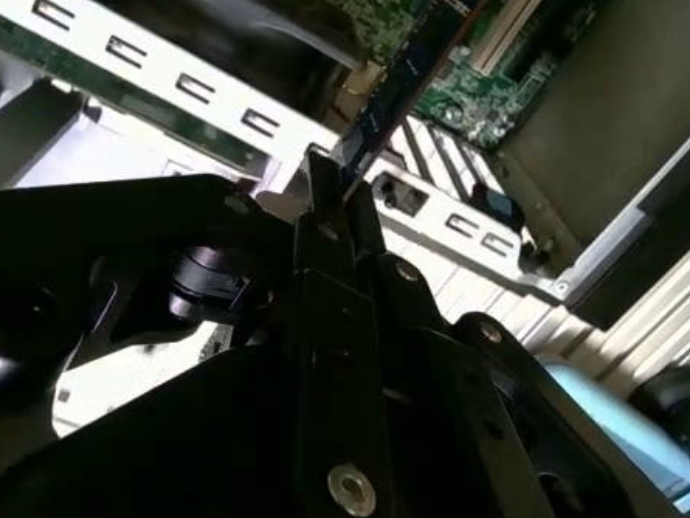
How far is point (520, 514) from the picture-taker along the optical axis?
0.071 metres

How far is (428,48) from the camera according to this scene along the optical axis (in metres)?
0.138

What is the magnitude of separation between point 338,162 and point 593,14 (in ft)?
0.791

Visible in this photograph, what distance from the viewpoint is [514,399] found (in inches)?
4.20

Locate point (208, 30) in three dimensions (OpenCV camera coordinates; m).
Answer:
(-0.042, -0.071, 0.184)

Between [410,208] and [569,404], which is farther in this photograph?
[410,208]

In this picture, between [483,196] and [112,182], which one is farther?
[483,196]

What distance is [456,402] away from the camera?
8.5 cm

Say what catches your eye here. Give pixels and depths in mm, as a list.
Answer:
- ram [422, 64]: 139 mm

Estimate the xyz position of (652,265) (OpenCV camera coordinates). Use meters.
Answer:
(0.108, 0.002, 0.223)

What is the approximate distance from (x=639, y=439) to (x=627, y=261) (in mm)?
306

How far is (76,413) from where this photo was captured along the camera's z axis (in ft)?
1.567

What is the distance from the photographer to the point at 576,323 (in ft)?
1.489

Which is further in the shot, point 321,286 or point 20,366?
point 321,286

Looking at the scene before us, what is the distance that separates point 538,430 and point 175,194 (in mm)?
71

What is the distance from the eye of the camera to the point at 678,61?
0.263 m

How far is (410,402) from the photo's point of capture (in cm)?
9.3

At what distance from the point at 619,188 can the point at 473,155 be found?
0.102 m
